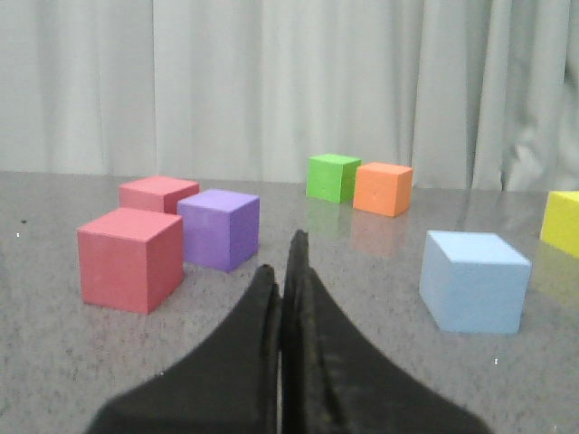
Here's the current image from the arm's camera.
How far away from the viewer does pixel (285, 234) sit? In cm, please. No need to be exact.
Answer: 53 centimeters
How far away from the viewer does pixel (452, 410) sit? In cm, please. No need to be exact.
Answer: 6 centimeters
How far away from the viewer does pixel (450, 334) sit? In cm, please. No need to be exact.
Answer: 34 centimeters
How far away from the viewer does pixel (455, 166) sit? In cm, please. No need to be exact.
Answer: 77 centimeters
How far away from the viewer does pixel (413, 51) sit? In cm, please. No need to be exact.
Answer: 73 centimeters
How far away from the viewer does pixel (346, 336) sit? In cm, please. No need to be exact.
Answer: 8 centimeters
